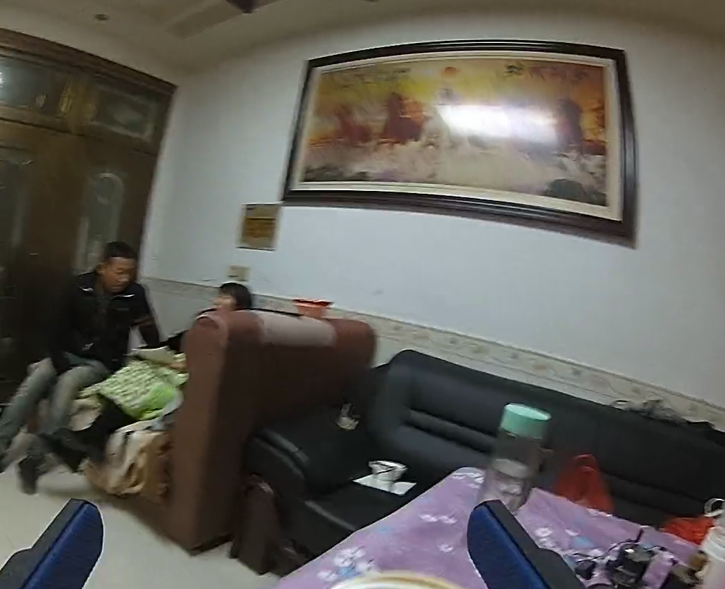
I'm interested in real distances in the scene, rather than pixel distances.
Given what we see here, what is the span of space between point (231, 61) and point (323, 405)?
8.886 feet

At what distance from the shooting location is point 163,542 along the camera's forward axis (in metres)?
1.332

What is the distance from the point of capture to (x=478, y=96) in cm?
201.5

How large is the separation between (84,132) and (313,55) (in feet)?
5.464

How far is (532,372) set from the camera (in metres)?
1.789

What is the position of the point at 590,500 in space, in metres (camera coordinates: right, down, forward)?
(0.637, 0.503, 0.952)

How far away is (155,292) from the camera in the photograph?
3026mm

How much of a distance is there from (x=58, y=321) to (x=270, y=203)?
4.661 ft

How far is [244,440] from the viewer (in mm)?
1424

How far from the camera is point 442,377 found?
1772 mm

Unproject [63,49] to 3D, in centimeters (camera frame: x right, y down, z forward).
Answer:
(-194.4, -189.1, 217.6)

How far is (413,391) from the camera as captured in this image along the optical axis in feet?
5.804

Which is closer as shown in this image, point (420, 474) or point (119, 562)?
point (119, 562)

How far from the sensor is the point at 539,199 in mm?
1848

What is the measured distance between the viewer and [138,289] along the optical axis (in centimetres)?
214.3

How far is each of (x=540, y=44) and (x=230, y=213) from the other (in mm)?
2169

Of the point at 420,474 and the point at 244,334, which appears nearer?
the point at 244,334

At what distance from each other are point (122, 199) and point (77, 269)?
63.2 cm

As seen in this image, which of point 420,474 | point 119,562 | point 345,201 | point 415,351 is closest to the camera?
point 119,562

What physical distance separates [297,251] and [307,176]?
1.489 feet

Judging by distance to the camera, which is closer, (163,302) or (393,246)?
(393,246)

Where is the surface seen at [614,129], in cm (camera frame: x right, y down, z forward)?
(120.0, -81.7, 169.3)

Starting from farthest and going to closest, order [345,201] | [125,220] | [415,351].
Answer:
[125,220], [345,201], [415,351]
